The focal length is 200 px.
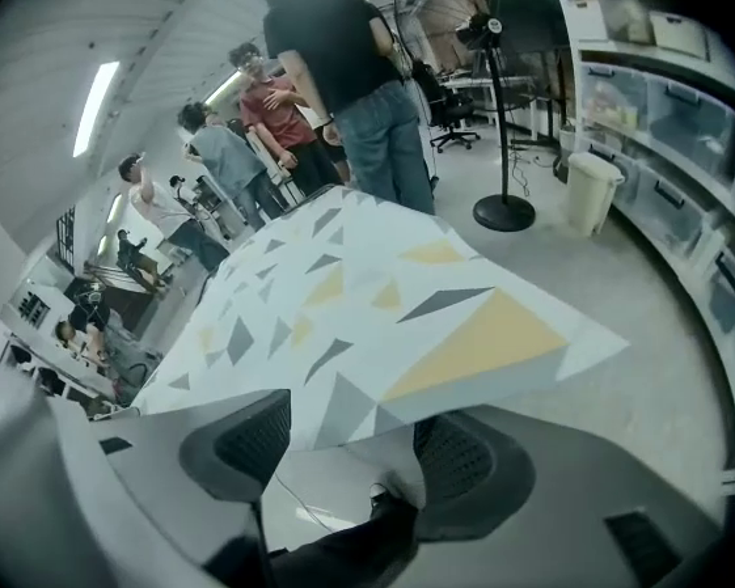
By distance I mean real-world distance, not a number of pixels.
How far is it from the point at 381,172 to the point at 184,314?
312.5cm

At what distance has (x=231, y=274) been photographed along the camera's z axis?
510mm

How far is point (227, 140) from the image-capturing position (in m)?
0.989

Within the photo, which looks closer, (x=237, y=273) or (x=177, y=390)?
(x=177, y=390)

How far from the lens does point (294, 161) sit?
1.118 meters

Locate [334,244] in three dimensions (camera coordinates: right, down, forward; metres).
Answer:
(-0.063, -0.097, 0.374)

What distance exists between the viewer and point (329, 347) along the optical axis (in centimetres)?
23.2

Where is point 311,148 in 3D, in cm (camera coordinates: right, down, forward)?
(-38.2, -104.6, 119.8)

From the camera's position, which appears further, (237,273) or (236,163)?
(236,163)

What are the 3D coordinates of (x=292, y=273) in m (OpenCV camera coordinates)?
(-0.146, -0.042, 0.371)

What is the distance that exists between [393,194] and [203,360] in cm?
89.1

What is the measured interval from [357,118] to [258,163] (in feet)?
3.536

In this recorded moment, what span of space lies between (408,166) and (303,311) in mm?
774

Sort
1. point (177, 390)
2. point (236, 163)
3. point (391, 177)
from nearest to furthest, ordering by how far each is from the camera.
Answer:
point (177, 390) → point (391, 177) → point (236, 163)

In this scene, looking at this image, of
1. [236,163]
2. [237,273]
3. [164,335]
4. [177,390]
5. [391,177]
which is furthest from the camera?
[164,335]

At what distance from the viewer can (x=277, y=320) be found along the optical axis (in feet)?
1.002

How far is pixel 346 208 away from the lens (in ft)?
1.472

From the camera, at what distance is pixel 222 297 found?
0.445 m

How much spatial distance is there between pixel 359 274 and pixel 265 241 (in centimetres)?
40.9

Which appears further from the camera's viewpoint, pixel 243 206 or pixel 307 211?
pixel 243 206

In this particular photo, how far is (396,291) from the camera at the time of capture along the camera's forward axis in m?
0.247

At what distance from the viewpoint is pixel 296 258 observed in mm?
401

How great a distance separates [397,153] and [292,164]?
2.607ft
